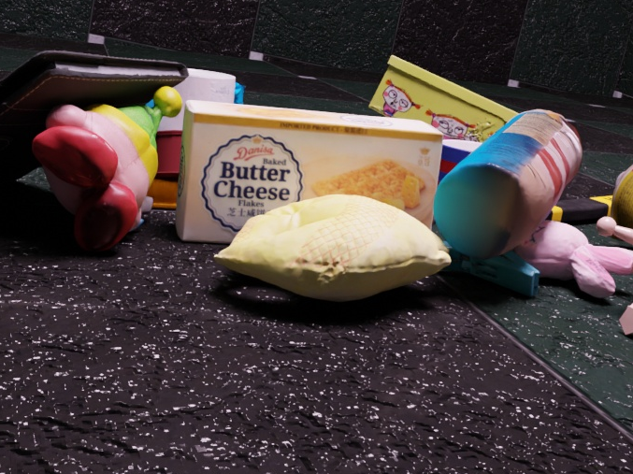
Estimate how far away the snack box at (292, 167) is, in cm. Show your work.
Edge pixels: (179, 167), (437, 184)
Actual size ≈ 21.2 cm
Size in pixels = √((437 − 179)² + (184 − 167)²) = 259 px
Focal length ≈ 860 px
Depth = focal length × actual size / size in pixels = 860 × 21.2 / 259 = 70.4 cm
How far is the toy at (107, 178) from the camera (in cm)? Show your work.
Edge pixels: (107, 104), (107, 251)
Actual size ≈ 10.9 cm
Size in pixels = 251 − 104 = 147 px
Depth = focal length × actual size / size in pixels = 860 × 10.9 / 147 = 63.8 cm
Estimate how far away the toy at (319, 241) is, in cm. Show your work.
Edge pixels: (214, 256), (450, 256)
Actual size ≈ 16.4 cm
Size in pixels = 450 − 214 = 236 px
Depth = focal length × actual size / size in pixels = 860 × 16.4 / 236 = 59.8 cm
